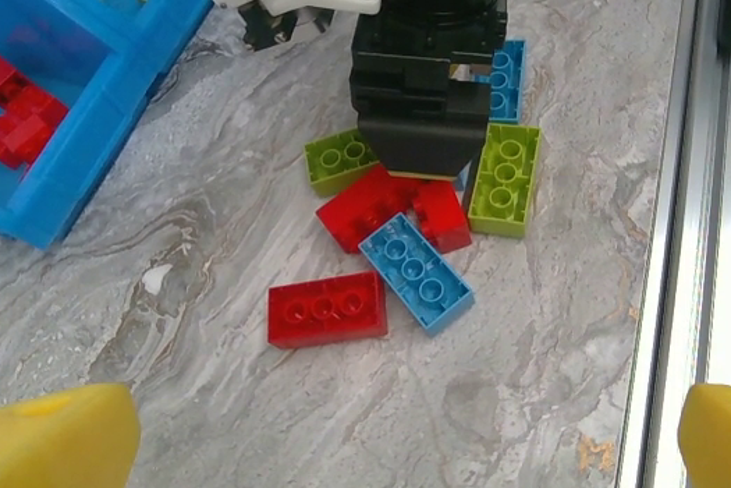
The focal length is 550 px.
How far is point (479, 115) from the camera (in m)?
0.252
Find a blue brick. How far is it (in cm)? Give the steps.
Location: (421, 278)
Edges: (382, 228), (455, 318)
Apparent span = sqrt((455 - 382)^2 + (318 - 228)^2) = 116 px
Physical span: about 6.5 cm
Distance = focal length * physical span / apparent span = 550 * 6.5 / 116 = 30.8 cm
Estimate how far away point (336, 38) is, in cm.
42.2
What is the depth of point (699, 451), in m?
0.087
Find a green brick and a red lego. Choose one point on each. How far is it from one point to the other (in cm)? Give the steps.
Green brick: pixel (510, 156), depth: about 32.8 cm
Red lego: pixel (343, 307), depth: about 29.9 cm
Gap across the image: about 12.9 cm
Depth gap = 32.8 - 29.9 = 2.9 cm
Straight-line distance = sqrt(gap across the image^2 + depth gap^2) = sqrt(12.9^2 + 2.9^2) = 13.2 cm
